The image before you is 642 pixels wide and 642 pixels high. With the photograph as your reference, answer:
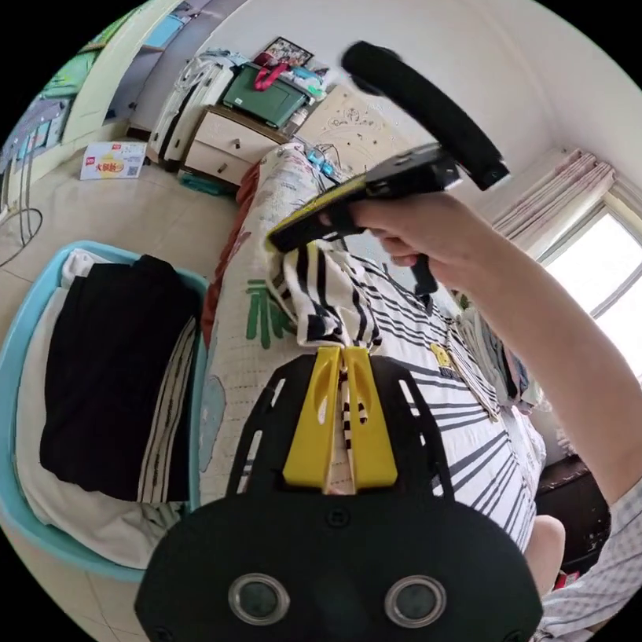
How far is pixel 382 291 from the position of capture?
440mm

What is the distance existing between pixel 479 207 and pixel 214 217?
282.9 centimetres

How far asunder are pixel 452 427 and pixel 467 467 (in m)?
0.070

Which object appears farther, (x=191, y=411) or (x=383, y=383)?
(x=191, y=411)

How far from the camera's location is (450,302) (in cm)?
108.3

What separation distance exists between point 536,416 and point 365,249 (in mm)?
1973

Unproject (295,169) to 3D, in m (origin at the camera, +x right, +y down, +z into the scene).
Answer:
(-0.127, -0.666, 0.850)

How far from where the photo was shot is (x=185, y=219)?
1.024 m

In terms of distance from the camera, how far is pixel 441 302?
0.847 metres

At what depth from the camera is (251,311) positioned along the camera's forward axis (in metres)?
0.253

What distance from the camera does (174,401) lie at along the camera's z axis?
1.036 ft

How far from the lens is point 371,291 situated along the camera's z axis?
401mm

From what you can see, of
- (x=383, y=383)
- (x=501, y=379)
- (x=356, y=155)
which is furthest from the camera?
(x=356, y=155)

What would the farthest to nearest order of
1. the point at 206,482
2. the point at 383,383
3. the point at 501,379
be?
the point at 501,379, the point at 206,482, the point at 383,383

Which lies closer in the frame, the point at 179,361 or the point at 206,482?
the point at 206,482

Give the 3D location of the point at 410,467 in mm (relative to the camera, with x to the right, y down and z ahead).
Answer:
(27, 46, 55)

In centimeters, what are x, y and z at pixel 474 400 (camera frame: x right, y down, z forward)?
(35.1, 17.7, 40.6)

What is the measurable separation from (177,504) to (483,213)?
10.579 feet

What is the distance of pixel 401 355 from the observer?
0.319 metres

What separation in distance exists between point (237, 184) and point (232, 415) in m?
1.589

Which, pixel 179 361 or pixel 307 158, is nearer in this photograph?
pixel 179 361

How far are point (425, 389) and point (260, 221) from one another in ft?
1.472

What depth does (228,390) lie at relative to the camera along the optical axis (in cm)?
18.7
